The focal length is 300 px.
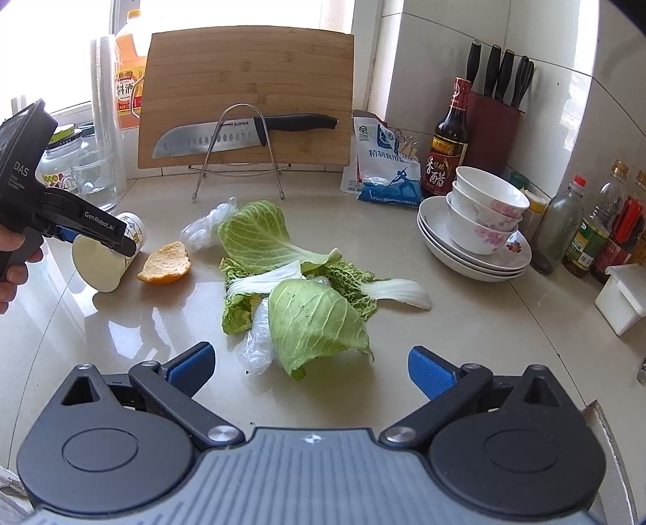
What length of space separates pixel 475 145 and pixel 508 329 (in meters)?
0.36

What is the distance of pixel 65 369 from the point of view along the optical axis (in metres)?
0.21

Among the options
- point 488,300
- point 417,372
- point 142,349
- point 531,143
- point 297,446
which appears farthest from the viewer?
point 531,143

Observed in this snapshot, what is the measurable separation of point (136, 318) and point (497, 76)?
719mm

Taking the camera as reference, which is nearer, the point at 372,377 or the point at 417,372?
the point at 417,372

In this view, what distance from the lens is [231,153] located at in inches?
17.14

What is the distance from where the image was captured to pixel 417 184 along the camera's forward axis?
0.48 meters

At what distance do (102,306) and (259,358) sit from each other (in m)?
0.20

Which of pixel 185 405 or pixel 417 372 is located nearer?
pixel 185 405

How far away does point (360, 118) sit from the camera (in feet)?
1.55

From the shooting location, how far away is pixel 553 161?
1.235 ft

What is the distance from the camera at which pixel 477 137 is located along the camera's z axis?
1.498 feet

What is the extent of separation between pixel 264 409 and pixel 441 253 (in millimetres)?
271

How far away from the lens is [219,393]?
223 millimetres

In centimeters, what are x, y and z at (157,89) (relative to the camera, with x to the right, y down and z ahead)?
(-25.4, -30.6, 37.2)

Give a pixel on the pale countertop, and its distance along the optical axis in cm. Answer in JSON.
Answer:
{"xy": [464, 331], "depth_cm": 29.6}

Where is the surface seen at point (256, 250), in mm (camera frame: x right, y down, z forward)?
(-66, -31, 343)

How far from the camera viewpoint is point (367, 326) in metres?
0.29
